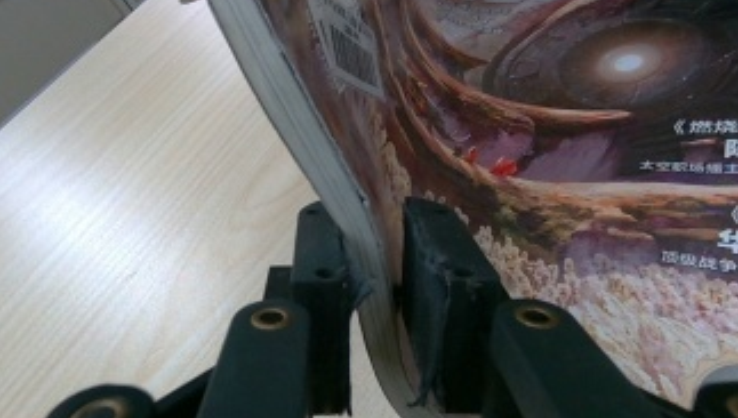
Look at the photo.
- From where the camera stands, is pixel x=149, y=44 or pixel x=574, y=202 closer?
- pixel x=574, y=202
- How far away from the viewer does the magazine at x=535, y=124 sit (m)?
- about 0.196 meters
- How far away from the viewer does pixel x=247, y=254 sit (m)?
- about 0.210 meters
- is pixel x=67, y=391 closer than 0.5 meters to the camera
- yes
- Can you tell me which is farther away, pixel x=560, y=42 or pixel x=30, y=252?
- pixel x=30, y=252
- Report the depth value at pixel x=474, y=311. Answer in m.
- about 0.076 meters
